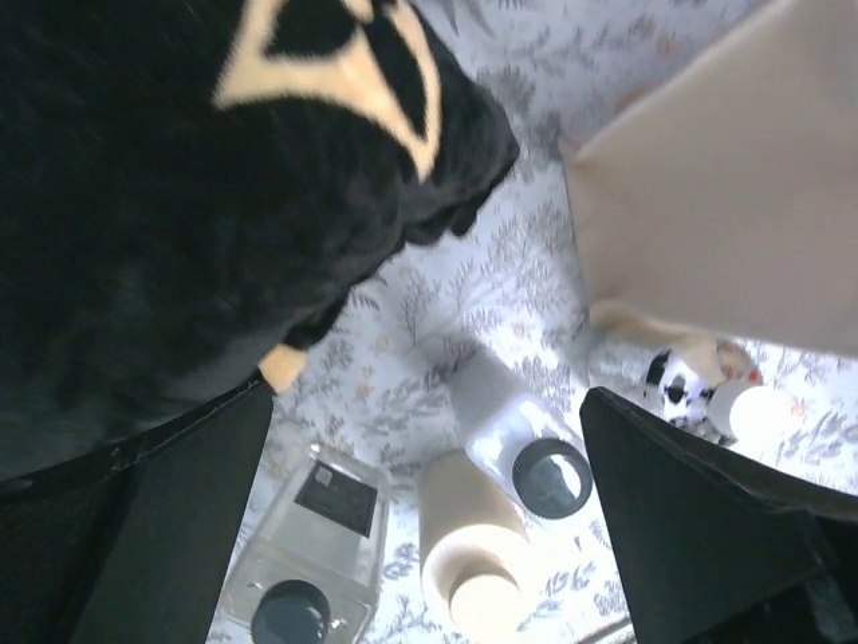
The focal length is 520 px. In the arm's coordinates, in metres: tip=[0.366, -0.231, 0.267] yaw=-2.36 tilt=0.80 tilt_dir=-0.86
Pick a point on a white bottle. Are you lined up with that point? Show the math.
White bottle: pixel (516, 439)
Spot straight below the gripper: (402, 328)
Error right in the image ≈ 0.051 m
Error up in the image ≈ -0.042 m
Image right, in the arm's axes = (cos(yaw), sin(yaw)) = (cos(-2.36), sin(-2.36)) = (-0.710, -0.704)
Image up, in the arm's axes = (-sin(yaw), cos(yaw)) = (0.704, -0.710)
Move = error right · image right + error up · image up = 0.051 · (-0.710, -0.704) + (-0.042) · (0.704, -0.710) = (-0.066, -0.006) m
Target = tip + move = (0.366, -0.231) + (-0.066, -0.006) = (0.300, -0.237) m
Distance to move = √((-0.066)² + (-0.006)²) = 0.066 m
Lined up (within 0.02 m)? 0.066 ≥ 0.02, so no
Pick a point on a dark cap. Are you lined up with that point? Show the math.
Dark cap: pixel (546, 466)
Spot straight below the gripper: (402, 328)
Error right in the image ≈ 0.060 m
Error up in the image ≈ -0.050 m
Image right, in the arm's axes = (cos(yaw), sin(yaw)) = (cos(-2.36), sin(-2.36)) = (-0.710, -0.704)
Image up, in the arm's axes = (-sin(yaw), cos(yaw)) = (0.704, -0.710)
Move = error right · image right + error up · image up = 0.060 · (-0.710, -0.704) + (-0.050) · (0.704, -0.710) = (-0.078, -0.007) m
Target = tip + move = (0.366, -0.231) + (-0.078, -0.007) = (0.288, -0.238) m
Distance to move = √((-0.078)² + (-0.007)²) = 0.078 m
Lined up (within 0.02 m)? 0.078 ≥ 0.02, so no
